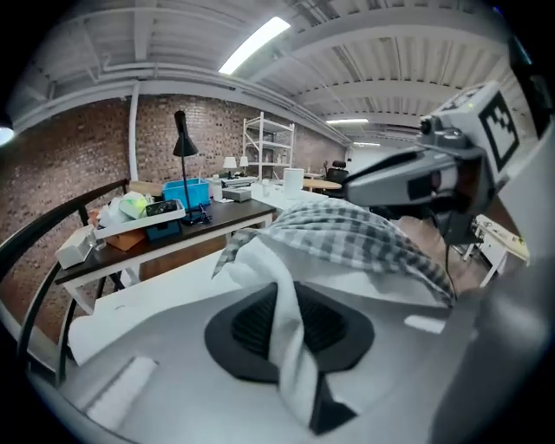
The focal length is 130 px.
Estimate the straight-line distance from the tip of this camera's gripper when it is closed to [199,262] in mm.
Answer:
343

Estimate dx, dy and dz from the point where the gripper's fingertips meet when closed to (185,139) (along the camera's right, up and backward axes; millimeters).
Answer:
(-461, 429, -369)

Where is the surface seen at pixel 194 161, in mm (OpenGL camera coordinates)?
(-1648, 1085, -2113)

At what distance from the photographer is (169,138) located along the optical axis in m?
1.65

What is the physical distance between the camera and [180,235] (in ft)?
1.55

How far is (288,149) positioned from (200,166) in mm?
2220

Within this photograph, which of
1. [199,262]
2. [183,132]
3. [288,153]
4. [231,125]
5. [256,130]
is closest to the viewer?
[199,262]

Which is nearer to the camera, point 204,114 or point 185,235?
point 185,235

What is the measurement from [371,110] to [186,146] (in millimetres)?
4741

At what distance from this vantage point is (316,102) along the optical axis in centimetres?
258.4

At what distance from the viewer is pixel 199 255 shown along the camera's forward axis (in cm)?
148.7

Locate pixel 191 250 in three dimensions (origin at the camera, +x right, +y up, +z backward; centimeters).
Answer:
(-121.8, -42.6, -154.4)

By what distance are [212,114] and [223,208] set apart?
2.54 meters

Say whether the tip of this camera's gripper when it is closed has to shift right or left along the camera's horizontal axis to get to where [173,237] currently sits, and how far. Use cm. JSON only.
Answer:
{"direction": "left", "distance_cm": 46.1}

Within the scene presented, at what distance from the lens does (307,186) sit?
6.051 feet

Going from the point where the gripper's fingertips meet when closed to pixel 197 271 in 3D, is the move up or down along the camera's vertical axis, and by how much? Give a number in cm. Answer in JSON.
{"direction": "down", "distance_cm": 9.1}

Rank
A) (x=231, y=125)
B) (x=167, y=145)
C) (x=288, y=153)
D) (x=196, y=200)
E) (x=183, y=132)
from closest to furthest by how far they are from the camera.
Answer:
(x=183, y=132), (x=196, y=200), (x=167, y=145), (x=231, y=125), (x=288, y=153)

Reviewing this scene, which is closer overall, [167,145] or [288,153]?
[167,145]

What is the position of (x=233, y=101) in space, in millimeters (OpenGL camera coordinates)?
(-1004, 2481, -2115)

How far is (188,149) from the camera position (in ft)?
1.72

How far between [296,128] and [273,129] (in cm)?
121.9

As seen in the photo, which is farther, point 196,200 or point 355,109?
point 355,109

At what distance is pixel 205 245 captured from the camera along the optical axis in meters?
1.66

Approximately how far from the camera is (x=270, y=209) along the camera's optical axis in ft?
2.63

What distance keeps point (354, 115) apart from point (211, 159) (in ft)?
14.05

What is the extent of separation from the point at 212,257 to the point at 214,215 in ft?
1.23

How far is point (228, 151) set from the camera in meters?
2.51
